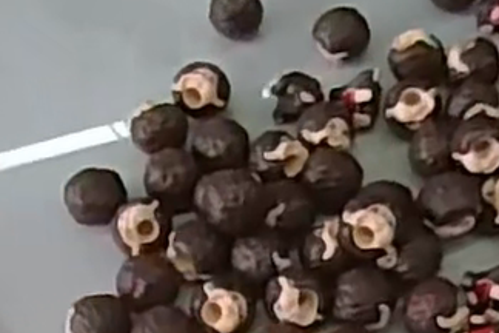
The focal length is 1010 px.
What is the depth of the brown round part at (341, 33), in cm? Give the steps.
Edge pixels: (311, 33), (371, 33)
Actual span ~ 2.8 cm
Span in pixels = 371 - 311 = 60 px
Distance from the camera = focal length * actual span / span in pixels = 1010 * 2.8 / 60 = 47.1 cm
